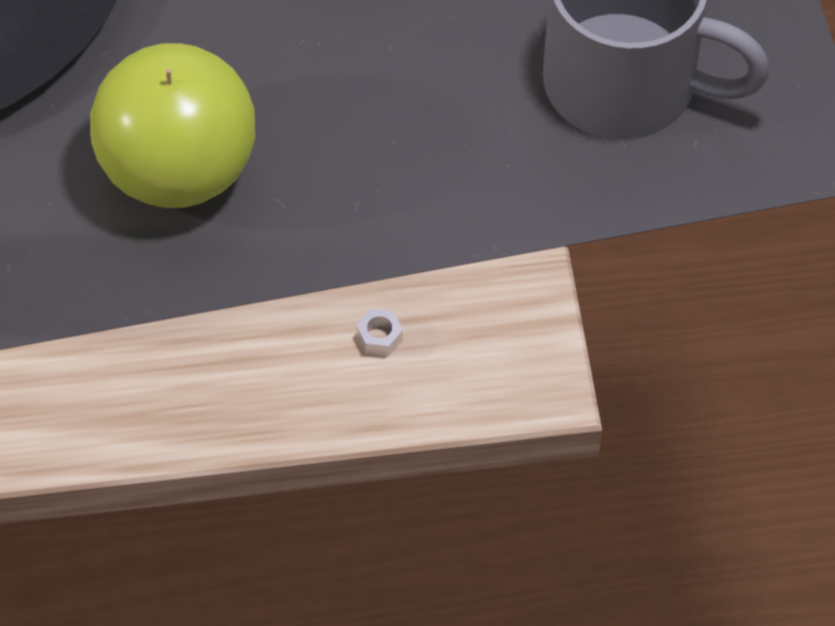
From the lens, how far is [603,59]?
1688 millimetres

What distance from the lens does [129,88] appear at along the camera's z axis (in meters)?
1.671

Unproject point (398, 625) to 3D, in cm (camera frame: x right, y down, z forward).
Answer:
(-1.4, 23.1, 259.6)

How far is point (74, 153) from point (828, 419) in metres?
1.083

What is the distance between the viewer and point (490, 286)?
1700mm

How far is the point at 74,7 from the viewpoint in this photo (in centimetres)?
176.4

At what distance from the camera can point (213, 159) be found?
5.483 ft

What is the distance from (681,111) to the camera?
175.0 centimetres

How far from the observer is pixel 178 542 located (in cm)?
262.8

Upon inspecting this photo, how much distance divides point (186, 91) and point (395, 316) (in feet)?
0.479

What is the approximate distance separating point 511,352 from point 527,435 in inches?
1.78

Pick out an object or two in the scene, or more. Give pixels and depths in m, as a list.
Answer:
- nut (375, 322): 1.683 m

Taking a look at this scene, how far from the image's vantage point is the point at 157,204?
1.692 metres

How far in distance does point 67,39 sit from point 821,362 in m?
1.093

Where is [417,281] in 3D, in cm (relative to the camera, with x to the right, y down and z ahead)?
(0.0, -1.5, 170.1)

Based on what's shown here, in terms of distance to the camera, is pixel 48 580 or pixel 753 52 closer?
pixel 753 52
